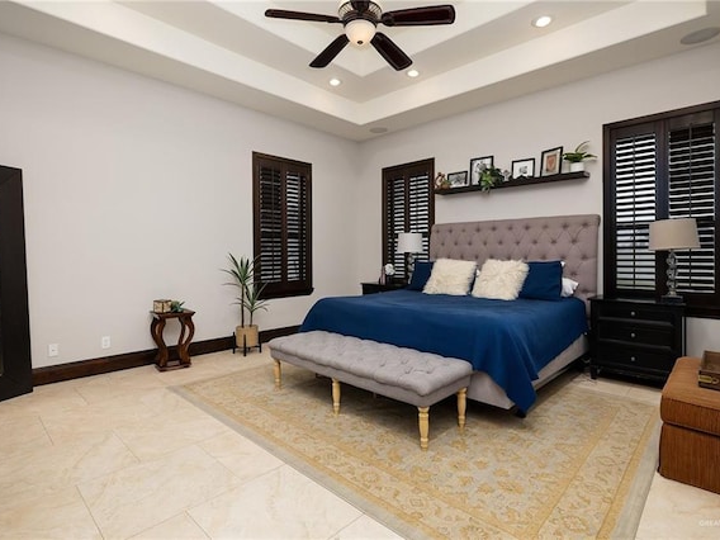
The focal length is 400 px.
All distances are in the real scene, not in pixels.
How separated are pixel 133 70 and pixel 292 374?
3.46 m

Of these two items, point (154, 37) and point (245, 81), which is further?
point (245, 81)

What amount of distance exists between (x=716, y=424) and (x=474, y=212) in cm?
356

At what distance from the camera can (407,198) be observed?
233 inches

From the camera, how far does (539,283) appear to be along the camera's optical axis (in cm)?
385

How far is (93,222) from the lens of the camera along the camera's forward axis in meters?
3.89

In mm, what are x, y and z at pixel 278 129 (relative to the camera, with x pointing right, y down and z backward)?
(-1109, -1908, -5445)

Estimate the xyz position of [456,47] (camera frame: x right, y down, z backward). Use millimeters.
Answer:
(1007, -2303, -4109)

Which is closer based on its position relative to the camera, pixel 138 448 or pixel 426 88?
pixel 138 448

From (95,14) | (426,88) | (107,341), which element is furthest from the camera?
(426,88)

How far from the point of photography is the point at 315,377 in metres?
3.83

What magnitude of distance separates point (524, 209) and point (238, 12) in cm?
359

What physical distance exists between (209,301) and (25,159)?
217cm

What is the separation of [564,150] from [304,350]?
3.53m

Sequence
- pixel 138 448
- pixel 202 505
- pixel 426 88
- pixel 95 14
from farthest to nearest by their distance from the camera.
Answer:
pixel 426 88
pixel 95 14
pixel 138 448
pixel 202 505

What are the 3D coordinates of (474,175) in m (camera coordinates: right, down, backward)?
(1.47, -1.21, -5.07)

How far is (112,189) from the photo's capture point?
158 inches

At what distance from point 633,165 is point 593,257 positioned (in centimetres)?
97

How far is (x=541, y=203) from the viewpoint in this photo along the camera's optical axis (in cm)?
454

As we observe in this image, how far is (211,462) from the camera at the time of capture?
90.4 inches

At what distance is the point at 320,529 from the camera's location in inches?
68.1

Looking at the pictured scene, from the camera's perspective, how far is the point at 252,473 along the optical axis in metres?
2.17

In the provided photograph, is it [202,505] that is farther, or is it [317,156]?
[317,156]
